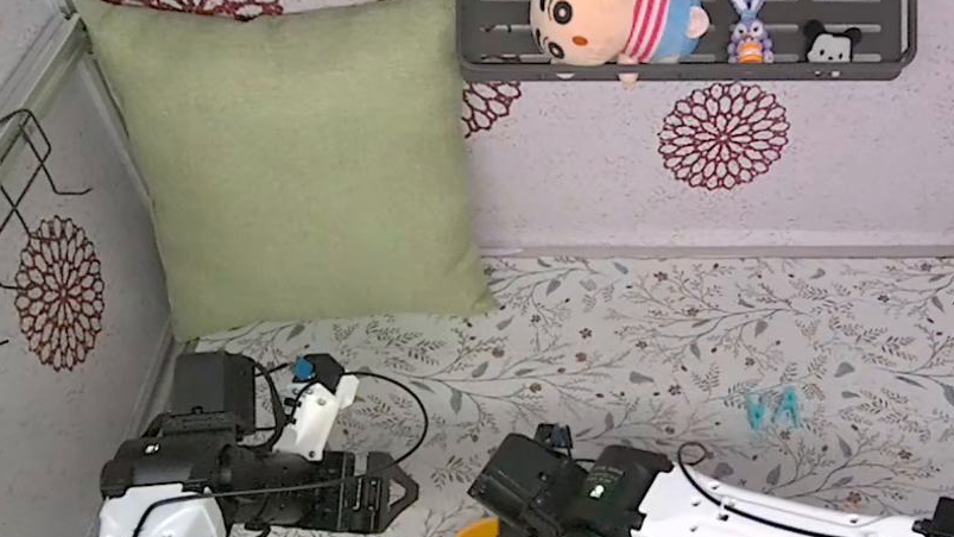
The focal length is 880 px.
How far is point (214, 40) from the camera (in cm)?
93.5
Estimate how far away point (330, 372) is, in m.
0.770
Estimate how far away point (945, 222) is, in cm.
126.4
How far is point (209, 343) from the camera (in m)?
1.150
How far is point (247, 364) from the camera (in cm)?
68.6
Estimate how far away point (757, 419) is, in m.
1.065
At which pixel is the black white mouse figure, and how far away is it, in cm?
(823, 45), 93.6 cm
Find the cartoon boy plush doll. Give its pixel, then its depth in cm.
(588, 8), 86.2 cm
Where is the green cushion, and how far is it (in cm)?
(307, 165), 99.0 cm
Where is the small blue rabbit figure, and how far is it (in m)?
(751, 40), 0.920 m
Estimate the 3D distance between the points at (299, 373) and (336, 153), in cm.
32.7
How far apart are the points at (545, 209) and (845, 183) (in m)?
0.414
